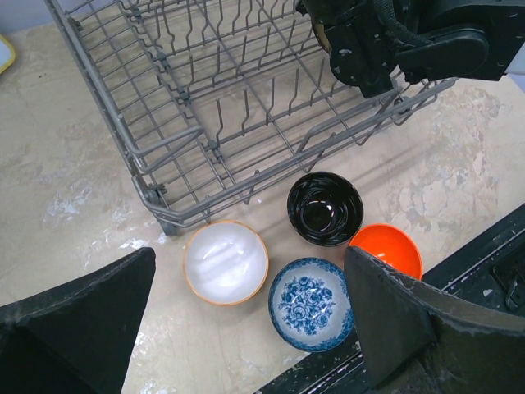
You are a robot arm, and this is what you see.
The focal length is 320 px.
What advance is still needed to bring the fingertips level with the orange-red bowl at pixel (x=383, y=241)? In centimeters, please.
19.4
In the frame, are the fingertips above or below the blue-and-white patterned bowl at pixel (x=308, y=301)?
above
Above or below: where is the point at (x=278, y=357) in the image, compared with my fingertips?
below
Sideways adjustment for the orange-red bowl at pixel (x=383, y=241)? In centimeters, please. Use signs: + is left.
-18.5
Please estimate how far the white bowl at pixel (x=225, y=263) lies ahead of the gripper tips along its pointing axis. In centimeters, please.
16.2
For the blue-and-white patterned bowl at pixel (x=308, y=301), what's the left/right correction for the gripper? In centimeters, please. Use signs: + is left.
-7.0
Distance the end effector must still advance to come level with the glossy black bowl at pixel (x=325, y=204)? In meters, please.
0.252
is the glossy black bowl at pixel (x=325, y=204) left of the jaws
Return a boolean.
false
